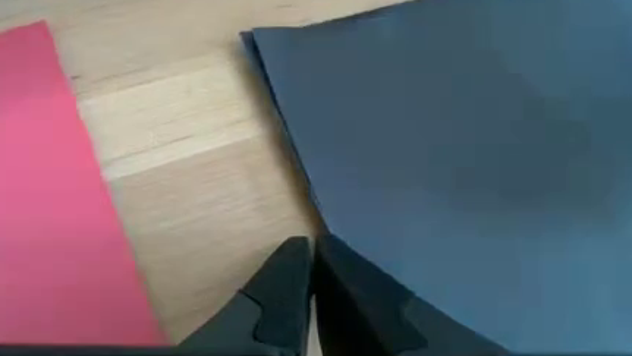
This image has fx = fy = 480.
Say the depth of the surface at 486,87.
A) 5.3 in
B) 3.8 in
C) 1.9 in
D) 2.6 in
A

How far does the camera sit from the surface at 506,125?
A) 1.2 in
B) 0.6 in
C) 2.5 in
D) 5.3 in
D

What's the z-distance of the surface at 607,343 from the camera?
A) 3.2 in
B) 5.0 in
B

